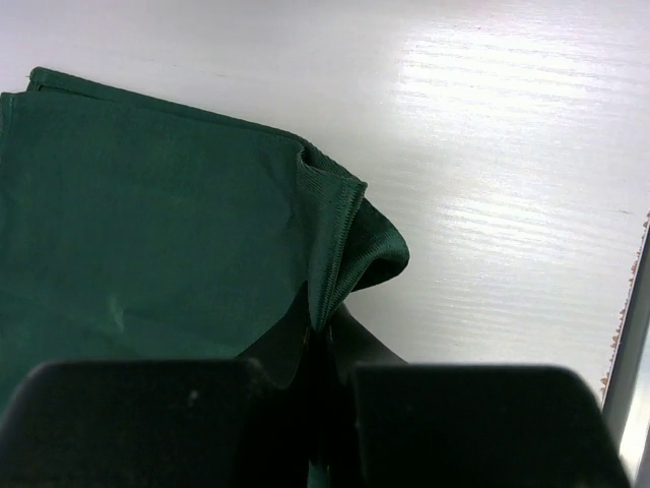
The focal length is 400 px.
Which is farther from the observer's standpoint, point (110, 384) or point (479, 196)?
point (479, 196)

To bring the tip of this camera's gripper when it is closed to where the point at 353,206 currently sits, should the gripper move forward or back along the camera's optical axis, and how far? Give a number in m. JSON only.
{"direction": "back", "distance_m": 0.058}

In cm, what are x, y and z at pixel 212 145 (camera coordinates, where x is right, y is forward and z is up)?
(-5.2, 18.3, 4.6)

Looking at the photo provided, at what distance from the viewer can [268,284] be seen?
0.599 feet

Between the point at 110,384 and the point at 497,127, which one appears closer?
the point at 110,384

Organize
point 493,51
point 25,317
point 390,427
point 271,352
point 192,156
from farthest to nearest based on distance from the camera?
point 25,317, point 192,156, point 493,51, point 271,352, point 390,427

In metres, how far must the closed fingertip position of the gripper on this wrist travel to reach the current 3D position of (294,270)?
0.033

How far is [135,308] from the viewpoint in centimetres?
19.5

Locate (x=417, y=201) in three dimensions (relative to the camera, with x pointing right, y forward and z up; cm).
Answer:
(4.0, 17.2, 1.9)

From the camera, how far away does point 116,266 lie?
195mm

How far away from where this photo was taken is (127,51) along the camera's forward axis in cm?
18.9

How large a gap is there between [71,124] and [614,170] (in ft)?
0.801

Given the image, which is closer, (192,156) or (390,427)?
(390,427)

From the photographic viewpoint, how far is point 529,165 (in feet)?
0.533

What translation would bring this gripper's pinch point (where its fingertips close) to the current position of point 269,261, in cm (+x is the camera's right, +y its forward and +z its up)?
(-2.2, 3.2, 1.1)

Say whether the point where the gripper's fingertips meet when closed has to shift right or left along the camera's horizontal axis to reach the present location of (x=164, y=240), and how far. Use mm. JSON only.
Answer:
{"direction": "left", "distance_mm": 74}

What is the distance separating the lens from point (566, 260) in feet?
0.535

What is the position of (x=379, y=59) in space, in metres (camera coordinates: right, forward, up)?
(0.023, 0.169, 0.080)

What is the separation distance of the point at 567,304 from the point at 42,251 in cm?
25.0

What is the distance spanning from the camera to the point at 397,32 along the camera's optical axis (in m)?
0.167

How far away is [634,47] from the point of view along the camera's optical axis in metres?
0.152

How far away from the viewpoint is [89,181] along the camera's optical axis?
0.194 metres

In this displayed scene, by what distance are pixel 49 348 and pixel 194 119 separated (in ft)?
0.464

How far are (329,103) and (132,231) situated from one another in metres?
0.112

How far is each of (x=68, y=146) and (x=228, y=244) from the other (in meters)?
0.095

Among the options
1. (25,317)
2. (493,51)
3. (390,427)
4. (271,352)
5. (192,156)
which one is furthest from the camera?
(25,317)

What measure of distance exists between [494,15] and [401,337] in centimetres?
13.9
